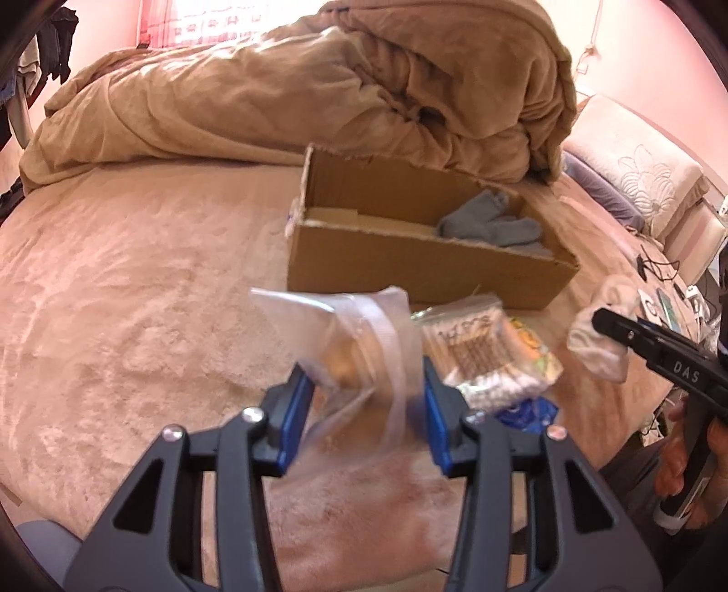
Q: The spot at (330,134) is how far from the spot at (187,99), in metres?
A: 0.23 metres
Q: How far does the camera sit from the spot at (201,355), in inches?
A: 6 inches
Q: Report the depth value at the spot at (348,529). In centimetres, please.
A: 11 centimetres
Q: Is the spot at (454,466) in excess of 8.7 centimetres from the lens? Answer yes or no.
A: no
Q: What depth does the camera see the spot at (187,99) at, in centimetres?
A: 27 centimetres
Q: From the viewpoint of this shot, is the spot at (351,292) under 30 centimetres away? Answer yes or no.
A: yes
